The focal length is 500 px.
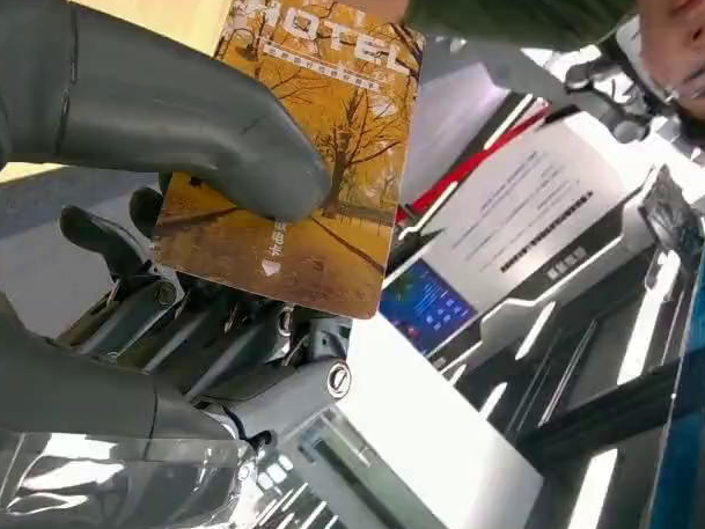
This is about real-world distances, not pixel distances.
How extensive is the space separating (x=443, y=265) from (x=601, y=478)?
459.2 cm

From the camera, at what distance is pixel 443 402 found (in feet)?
12.02

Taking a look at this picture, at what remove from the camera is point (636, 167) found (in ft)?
19.95

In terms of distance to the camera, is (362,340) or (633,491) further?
(362,340)

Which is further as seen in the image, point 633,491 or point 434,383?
point 434,383

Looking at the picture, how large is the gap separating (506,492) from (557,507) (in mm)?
343

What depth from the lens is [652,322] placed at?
3.93 metres

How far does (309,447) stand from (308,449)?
35 mm

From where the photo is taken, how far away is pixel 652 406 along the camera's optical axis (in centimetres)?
339.2

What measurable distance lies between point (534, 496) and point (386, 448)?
118.4 centimetres

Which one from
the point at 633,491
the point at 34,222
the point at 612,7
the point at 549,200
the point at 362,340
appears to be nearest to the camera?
the point at 612,7

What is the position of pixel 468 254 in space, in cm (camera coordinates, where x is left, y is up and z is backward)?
(-162.2, 14.6, -726.6)

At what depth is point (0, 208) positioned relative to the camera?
148.8cm

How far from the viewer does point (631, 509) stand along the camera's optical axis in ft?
9.01

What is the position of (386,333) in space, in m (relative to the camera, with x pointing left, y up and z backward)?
(-0.243, -0.522, -3.789)

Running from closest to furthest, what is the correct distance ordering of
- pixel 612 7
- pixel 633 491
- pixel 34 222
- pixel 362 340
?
pixel 612 7 → pixel 34 222 → pixel 633 491 → pixel 362 340

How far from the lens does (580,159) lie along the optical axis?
20.680 feet

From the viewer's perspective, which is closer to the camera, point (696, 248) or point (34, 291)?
point (34, 291)

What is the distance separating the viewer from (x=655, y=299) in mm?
4038

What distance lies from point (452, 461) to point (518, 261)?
4.18 meters

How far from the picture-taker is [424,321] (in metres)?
6.84

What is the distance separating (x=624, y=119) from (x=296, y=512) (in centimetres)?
301.3

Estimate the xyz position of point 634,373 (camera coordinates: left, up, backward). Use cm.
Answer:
(-199.1, -77.3, -369.3)
